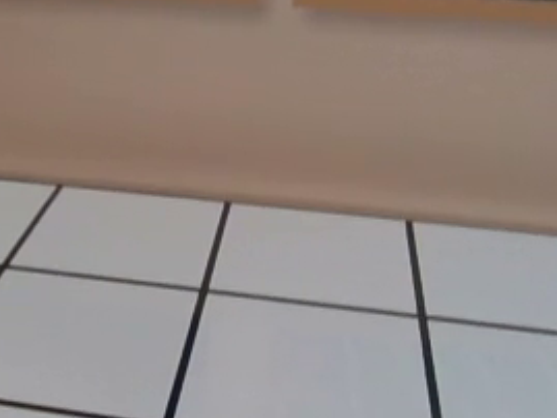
Is the point at <100, 77> out past 50 inches from the camera? Reply YES or NO.
NO
Would the point at <110, 257> be more than 8 inches from the camera in this shot? Reply YES or NO.
YES
How far away from the viewer does the point at <268, 239> sit? (in inches) Roughly is fine. Just the number.
17
Camera-to-point at <357, 152> range? (in inches) Roughly is fine. Just the number.
20
